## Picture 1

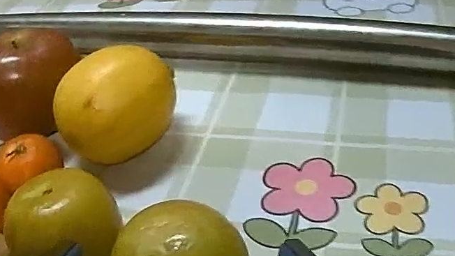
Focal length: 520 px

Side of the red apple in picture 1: left.
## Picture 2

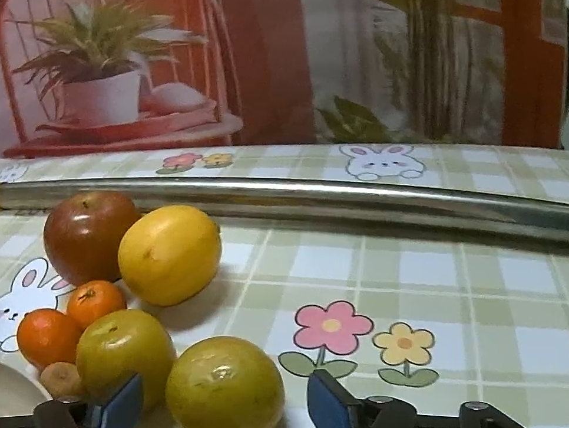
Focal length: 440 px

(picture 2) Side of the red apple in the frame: left.
